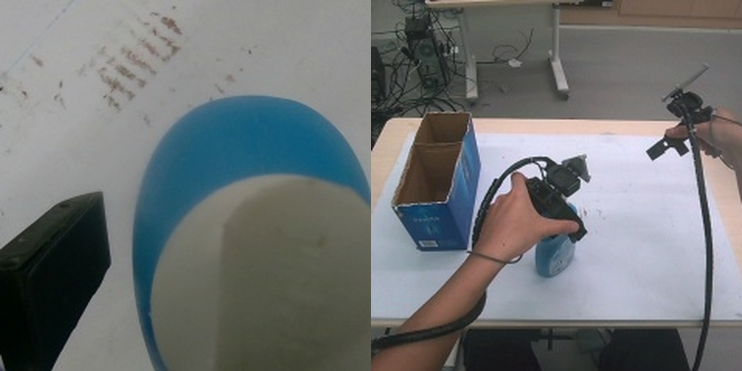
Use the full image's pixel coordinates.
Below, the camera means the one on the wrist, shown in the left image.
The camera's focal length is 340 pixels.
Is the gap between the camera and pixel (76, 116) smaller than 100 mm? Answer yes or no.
no
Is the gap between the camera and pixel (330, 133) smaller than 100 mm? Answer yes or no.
no
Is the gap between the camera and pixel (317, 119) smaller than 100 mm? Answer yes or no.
no
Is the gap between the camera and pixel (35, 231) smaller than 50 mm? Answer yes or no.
no
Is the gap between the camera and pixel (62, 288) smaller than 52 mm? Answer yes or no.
no
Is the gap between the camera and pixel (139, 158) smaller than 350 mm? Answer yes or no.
yes
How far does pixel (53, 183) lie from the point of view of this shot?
241 mm
